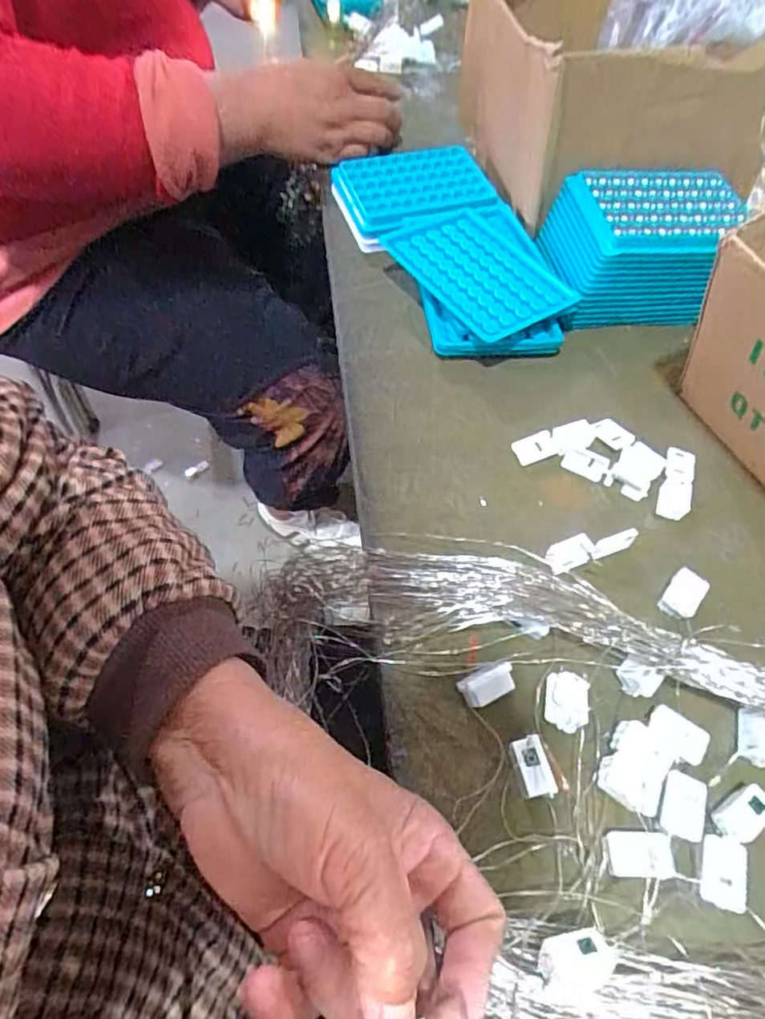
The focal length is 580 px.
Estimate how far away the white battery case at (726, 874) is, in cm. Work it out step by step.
Edges: (724, 837), (722, 910)
True span ≈ 3.2 cm
Apparent span = √((724 - 722)² + (910 - 837)²) = 73 px
Depth = focal length · true span / apparent span = 580 · 3.2 / 73 = 25.4 cm
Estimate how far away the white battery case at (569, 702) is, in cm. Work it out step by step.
Edges: (566, 670), (566, 734)
True span ≈ 3.2 cm
Apparent span = 734 - 670 = 64 px
Depth = focal length · true span / apparent span = 580 · 3.2 / 64 = 29.0 cm
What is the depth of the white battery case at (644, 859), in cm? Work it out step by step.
Edges: (605, 853), (673, 857)
True span ≈ 3.0 cm
Apparent span = √((673 - 605)² + (857 - 853)²) = 68 px
Depth = focal length · true span / apparent span = 580 · 3.0 / 68 = 25.6 cm
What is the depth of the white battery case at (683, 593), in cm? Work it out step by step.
Edges: (695, 572), (671, 616)
True span ≈ 2.9 cm
Apparent span = √((695 - 671)² + (616 - 572)²) = 50 px
Depth = focal length · true span / apparent span = 580 · 2.9 / 50 = 33.6 cm
